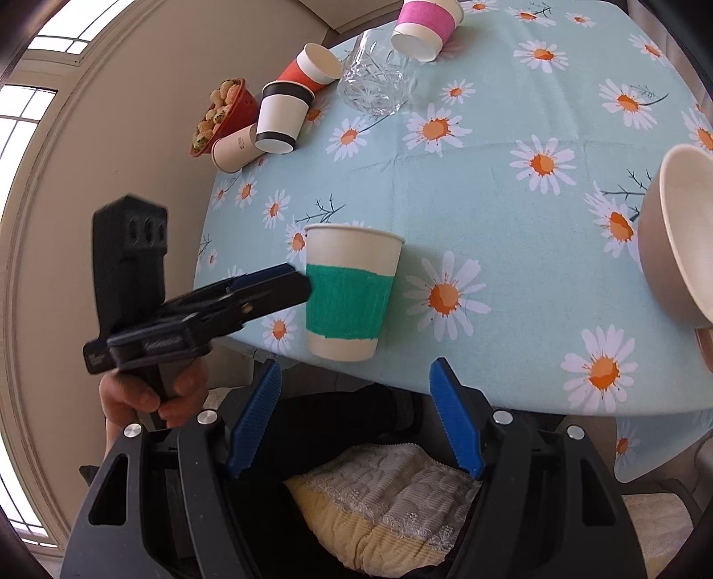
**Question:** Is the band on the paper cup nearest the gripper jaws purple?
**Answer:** No, the band on that cup is green.

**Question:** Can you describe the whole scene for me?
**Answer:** A table with a flowered cloth holds several paper cups with coloured bands, a clear patterned glass, a red container of nuts and a large pale cup or bowl at the right edge. A hand holding a black gripper device reaches in from the left beside one of the cups. Part of a patterned seat cushion shows below the table, and there are bright windows on the left.

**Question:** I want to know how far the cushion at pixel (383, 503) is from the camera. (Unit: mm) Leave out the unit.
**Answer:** 317

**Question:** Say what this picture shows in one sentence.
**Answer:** It shows a hand-held gripper over the edge of a table set with paper cups, a glass and a container of nuts.

